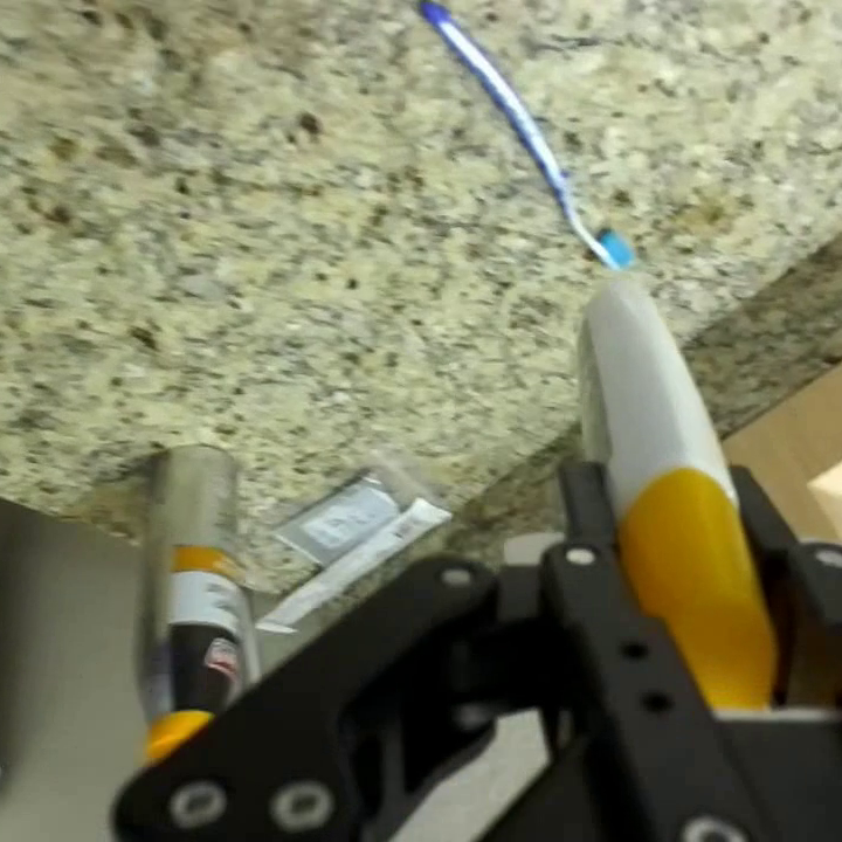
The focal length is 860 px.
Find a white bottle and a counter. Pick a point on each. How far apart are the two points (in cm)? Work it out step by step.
White bottle: pixel (642, 386), depth ≈ 16.5 cm
Counter: pixel (110, 269), depth ≈ 43.0 cm
Gap across the image ≈ 23.5 cm
Depth gap = 43.0 - 16.5 = 26.5 cm
Straight-line distance = √(gap across the image² + depth gap²) = √(23.5² + 26.5²) = 35.4 cm
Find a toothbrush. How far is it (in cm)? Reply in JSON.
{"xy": [519, 121], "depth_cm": 41.4}
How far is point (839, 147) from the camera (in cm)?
47.3
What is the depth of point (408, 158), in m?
0.422
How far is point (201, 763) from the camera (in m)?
0.086
